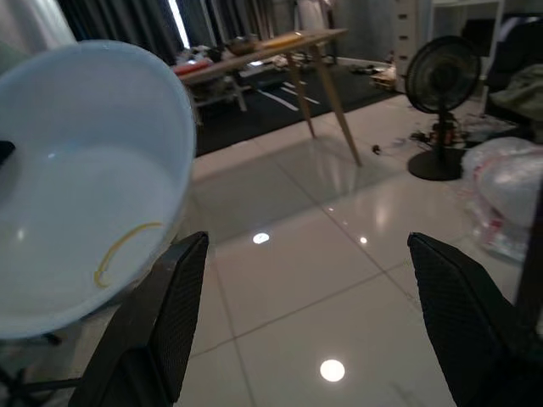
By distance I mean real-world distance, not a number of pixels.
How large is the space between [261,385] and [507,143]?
1.087m

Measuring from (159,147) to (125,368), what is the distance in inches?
5.77

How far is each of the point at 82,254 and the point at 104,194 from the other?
36 millimetres

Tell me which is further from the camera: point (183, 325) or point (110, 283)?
point (110, 283)

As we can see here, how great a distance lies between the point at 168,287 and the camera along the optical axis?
7.8 centimetres

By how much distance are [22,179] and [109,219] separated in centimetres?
5.7

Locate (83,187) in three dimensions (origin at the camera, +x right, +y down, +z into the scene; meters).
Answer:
(-0.108, -0.007, 0.200)

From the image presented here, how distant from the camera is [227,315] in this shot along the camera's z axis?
3.780ft

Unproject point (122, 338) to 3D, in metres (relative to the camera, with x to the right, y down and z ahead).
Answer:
(-0.029, 0.027, 0.067)

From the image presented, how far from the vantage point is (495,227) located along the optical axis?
3.560 feet

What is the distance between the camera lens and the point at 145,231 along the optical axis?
0.180 metres

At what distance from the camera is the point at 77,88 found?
0.633ft

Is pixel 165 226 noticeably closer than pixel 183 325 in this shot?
No

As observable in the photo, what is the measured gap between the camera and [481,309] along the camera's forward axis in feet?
0.241

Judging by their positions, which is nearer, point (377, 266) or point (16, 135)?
point (16, 135)

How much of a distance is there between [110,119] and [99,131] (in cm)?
1.1

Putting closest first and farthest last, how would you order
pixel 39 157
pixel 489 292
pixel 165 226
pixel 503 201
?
pixel 489 292 < pixel 165 226 < pixel 39 157 < pixel 503 201

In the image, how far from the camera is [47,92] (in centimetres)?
19.1

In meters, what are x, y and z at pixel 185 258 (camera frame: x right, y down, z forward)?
(-0.022, 0.015, 0.090)

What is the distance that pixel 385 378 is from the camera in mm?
863

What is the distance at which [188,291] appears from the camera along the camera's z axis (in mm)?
89

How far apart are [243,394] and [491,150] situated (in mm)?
1088

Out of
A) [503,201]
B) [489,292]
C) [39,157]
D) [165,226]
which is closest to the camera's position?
[489,292]
